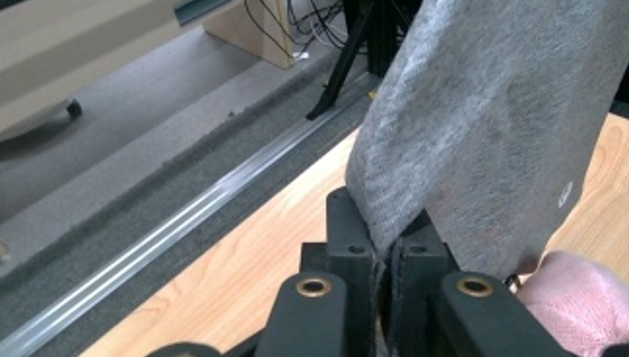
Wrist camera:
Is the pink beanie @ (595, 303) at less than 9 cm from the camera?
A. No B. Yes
A.
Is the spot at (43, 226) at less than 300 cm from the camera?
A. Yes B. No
A.
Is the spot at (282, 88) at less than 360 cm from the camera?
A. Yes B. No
A.
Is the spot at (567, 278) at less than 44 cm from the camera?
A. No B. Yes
B.
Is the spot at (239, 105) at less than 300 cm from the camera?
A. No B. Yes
B.
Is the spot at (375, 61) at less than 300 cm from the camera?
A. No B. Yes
B.
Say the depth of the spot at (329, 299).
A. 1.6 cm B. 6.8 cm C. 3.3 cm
B.
